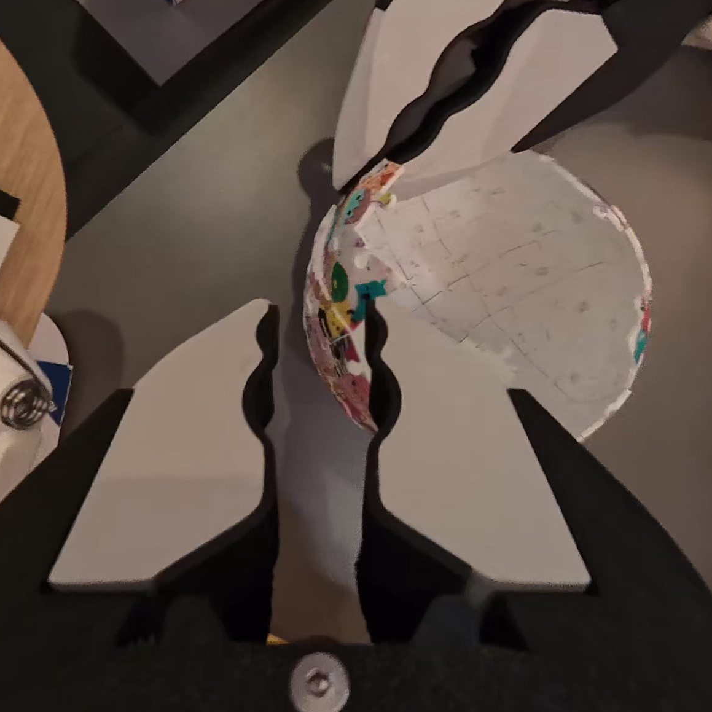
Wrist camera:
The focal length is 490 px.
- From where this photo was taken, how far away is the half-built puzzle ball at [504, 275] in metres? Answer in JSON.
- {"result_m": 0.225}
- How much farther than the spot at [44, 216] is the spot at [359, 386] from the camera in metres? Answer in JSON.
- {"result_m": 0.043}
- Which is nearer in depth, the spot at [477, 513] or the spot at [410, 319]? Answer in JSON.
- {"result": "spot at [477, 513]"}
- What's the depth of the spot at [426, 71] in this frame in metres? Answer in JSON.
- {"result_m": 0.151}
